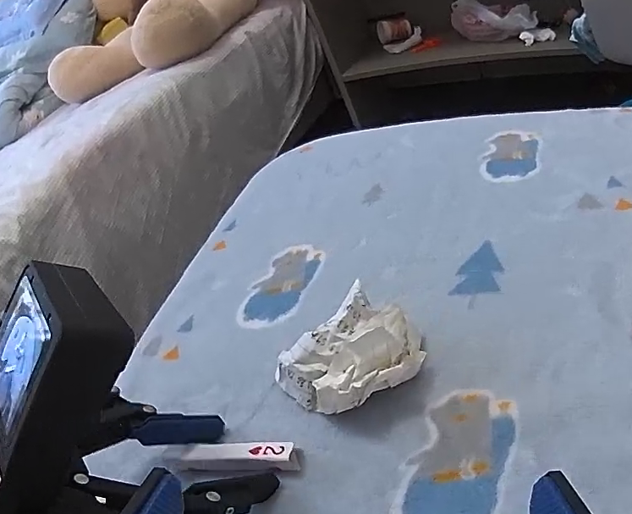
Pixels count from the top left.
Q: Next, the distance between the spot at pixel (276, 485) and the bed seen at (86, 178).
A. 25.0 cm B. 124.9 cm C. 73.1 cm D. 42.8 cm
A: C. 73.1 cm
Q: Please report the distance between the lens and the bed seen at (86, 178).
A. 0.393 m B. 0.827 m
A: B. 0.827 m
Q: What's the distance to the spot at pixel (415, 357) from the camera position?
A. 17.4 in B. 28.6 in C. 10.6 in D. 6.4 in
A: C. 10.6 in
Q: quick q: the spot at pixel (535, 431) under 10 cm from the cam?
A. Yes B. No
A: B. No
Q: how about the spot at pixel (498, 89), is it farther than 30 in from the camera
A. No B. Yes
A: B. Yes
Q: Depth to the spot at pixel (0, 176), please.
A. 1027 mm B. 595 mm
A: A. 1027 mm
